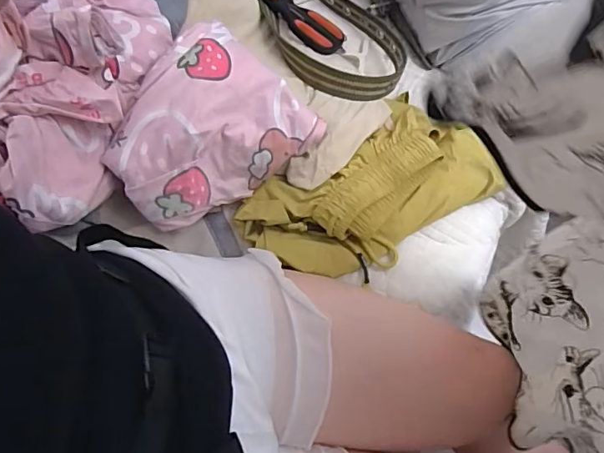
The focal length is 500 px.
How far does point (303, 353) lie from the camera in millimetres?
492

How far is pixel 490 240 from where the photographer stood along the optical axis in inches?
25.06

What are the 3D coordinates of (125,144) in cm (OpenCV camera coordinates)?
(-19.7, -9.2, 56.0)

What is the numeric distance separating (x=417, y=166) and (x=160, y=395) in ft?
1.247

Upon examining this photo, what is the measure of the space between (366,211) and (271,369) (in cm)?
20.6

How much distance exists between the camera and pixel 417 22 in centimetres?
71.2

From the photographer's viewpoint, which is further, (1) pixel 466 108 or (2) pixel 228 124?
(2) pixel 228 124

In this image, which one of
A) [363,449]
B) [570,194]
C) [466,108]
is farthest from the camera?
[363,449]

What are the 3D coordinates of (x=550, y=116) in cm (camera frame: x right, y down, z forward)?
(15.5, -6.9, 30.3)

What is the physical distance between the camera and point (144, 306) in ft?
1.377

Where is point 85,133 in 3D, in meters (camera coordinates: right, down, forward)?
(-0.242, -0.105, 0.560)

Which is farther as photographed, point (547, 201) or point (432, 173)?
point (432, 173)

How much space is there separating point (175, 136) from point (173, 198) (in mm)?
69

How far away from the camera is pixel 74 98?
0.530 meters

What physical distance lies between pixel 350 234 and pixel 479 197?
0.576 feet

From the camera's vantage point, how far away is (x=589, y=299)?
394 millimetres

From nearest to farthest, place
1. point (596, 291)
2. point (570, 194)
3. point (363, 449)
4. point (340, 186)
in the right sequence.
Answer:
point (570, 194) < point (596, 291) < point (363, 449) < point (340, 186)

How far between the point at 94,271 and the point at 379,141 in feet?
1.209

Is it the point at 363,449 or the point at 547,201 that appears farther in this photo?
the point at 363,449

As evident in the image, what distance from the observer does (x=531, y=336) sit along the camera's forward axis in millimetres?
467

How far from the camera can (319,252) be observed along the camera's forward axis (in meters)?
0.587

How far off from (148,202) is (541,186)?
1.331ft

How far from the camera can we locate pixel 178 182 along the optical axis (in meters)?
0.560
